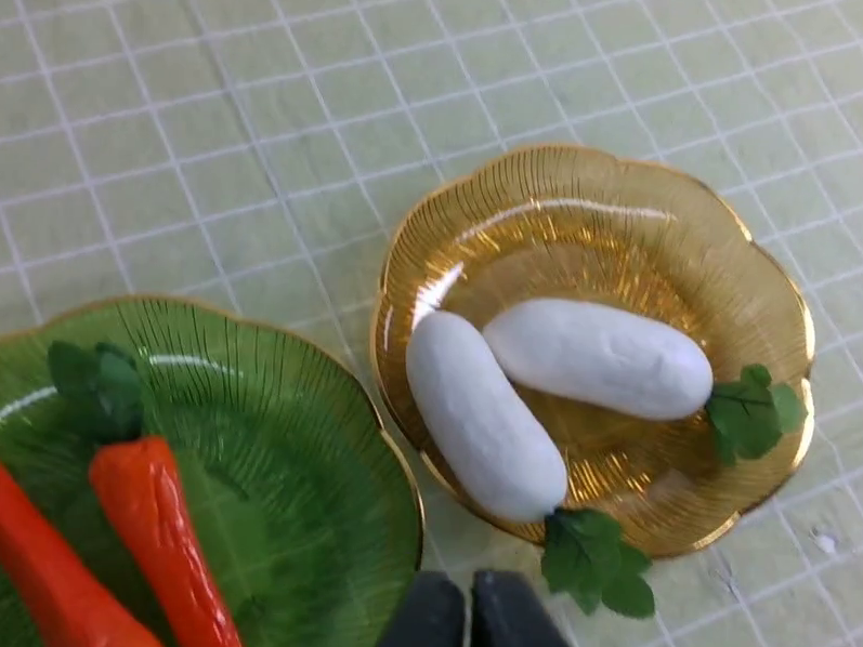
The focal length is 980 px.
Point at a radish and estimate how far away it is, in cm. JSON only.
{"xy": [578, 350], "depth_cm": 51.0}
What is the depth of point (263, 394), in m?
0.503
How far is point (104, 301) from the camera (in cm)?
48.0
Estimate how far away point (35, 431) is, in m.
0.468
